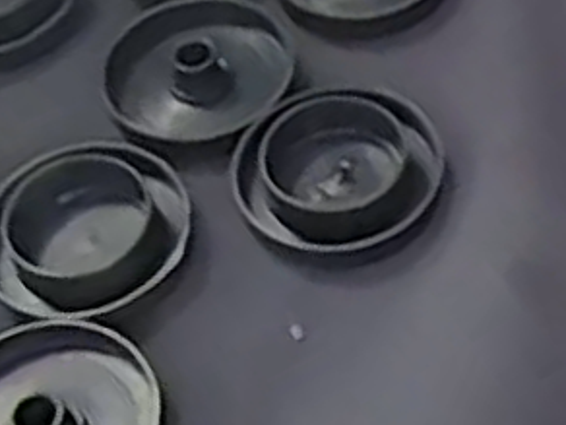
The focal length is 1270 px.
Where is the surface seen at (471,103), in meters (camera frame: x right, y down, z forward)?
(0.032, -0.019, 0.215)

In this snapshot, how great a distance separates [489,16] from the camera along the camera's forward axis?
22.5 cm

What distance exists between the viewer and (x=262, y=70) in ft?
0.725

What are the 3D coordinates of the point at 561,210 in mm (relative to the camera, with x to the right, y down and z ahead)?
(43, 0, 195)

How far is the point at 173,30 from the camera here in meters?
0.228

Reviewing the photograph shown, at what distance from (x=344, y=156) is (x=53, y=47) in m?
0.059

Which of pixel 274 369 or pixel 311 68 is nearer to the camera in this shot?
pixel 274 369

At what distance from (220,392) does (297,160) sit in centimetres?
4.4

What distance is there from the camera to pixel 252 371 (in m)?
0.189

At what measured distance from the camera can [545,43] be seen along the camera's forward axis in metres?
0.220

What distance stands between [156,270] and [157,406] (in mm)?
22

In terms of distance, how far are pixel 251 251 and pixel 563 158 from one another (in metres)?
0.053

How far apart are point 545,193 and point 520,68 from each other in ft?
0.096

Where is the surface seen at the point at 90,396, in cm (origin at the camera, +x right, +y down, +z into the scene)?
(-2.8, 2.7, 18.6)

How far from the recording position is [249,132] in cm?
20.8

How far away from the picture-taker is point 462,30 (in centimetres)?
22.4

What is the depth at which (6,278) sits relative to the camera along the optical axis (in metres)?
0.199

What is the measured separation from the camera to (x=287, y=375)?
7.39 inches

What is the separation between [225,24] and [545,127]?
0.060 m
